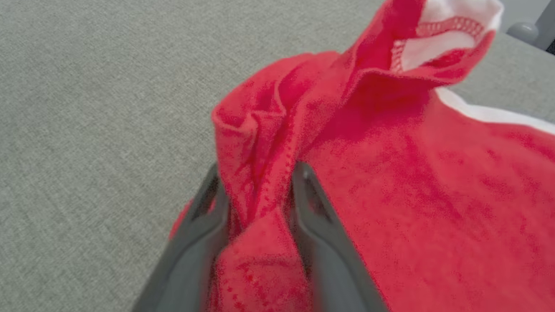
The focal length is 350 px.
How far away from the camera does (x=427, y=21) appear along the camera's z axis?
0.124 metres

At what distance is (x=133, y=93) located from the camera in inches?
7.81

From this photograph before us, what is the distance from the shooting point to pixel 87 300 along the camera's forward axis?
0.445 feet

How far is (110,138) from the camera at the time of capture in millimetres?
179

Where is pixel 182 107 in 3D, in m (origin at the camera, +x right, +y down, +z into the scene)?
(-0.053, -0.027, 0.193)

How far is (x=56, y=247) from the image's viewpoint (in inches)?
5.80

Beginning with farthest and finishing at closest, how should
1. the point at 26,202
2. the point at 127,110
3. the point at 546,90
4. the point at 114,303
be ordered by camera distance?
the point at 546,90
the point at 127,110
the point at 26,202
the point at 114,303

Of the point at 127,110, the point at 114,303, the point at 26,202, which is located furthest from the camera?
the point at 127,110

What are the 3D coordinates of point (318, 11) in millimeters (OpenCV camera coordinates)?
(31, -109, 262)

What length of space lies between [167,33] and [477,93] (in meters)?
0.202

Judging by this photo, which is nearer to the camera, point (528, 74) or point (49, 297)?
point (49, 297)

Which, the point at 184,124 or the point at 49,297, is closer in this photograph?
the point at 49,297

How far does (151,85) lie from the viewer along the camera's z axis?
7.99 inches

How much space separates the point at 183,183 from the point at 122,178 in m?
0.030

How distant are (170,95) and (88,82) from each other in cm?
5.2

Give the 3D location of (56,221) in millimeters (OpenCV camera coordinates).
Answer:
(-100, 29, 154)

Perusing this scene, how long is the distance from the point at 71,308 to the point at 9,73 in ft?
0.521

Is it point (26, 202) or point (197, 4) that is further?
point (197, 4)

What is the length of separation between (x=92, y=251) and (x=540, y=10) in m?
0.588

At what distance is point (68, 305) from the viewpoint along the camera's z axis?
135 millimetres

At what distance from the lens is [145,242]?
0.149m

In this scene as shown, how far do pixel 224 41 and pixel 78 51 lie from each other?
94mm

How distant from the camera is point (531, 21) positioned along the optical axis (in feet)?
1.581
